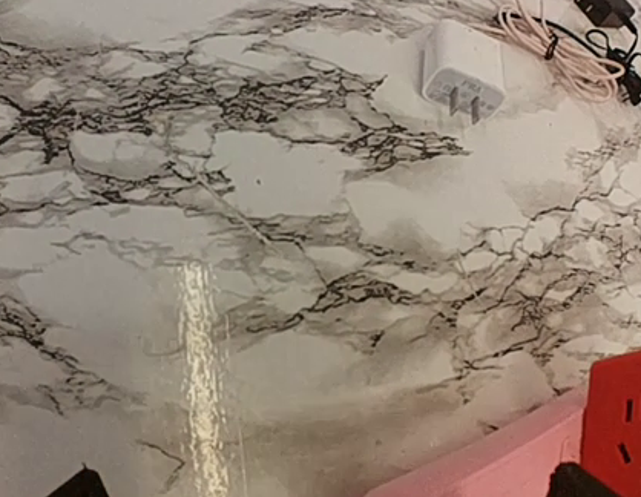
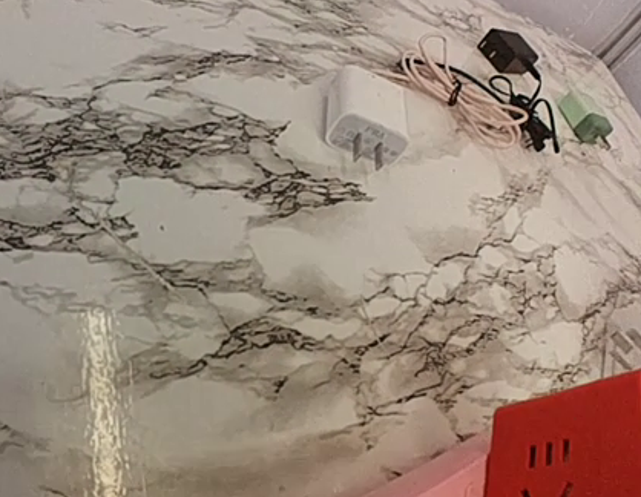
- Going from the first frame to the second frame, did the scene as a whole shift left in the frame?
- Yes.
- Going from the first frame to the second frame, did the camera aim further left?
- No.
